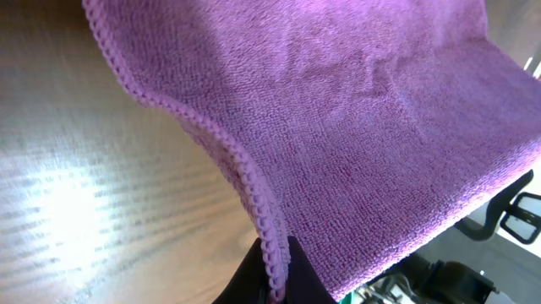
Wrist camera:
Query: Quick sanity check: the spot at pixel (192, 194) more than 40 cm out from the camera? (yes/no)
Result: no
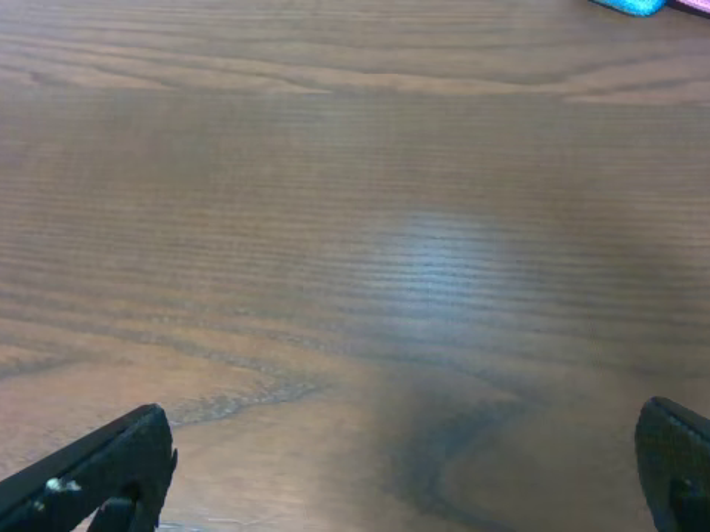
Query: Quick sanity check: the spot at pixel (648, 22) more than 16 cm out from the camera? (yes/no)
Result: yes
